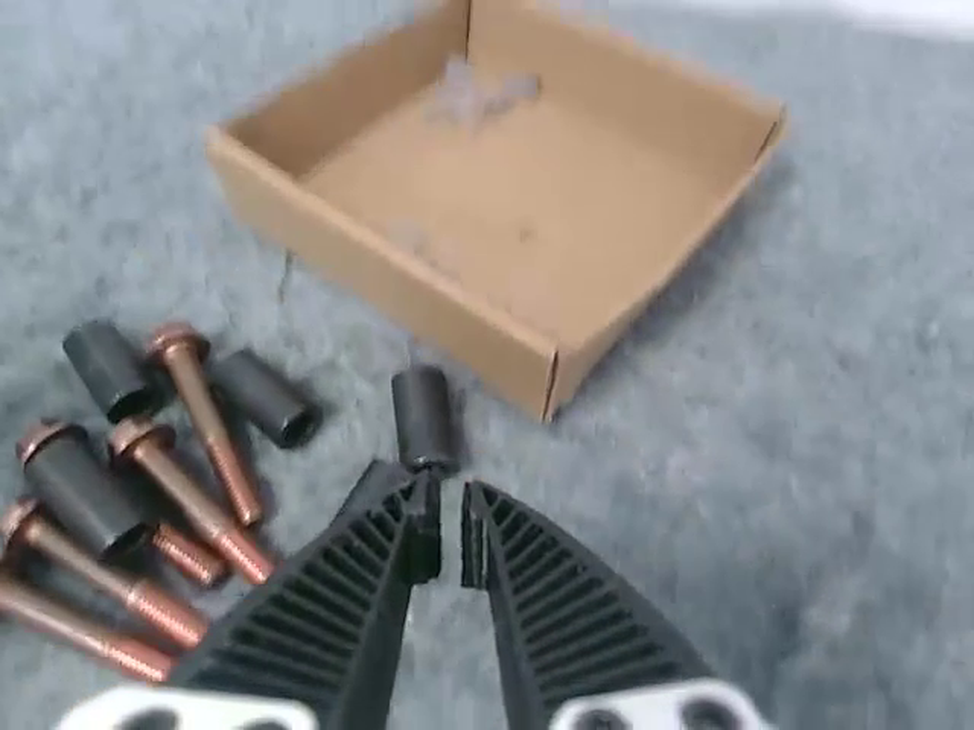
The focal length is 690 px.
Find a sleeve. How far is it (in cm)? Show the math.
Position in the image: (423, 418)
Edge pixels: (395, 423), (453, 417)
Span in pixels = sqrt((453 - 395)^2 + (423 - 417)^2) = 58 px
True span ≈ 1.8 cm
Depth = focal length * true span / span in pixels = 690 * 1.8 / 58 = 21.4 cm
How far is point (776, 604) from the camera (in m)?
0.191
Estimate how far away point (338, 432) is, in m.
0.222
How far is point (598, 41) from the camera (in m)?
0.303
